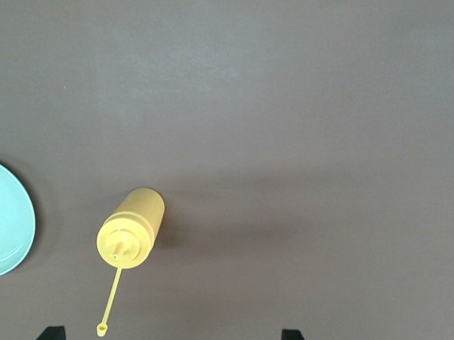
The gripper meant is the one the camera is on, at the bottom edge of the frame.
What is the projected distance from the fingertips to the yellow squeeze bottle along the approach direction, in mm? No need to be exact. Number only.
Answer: 242
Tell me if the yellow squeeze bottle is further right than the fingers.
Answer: Nope
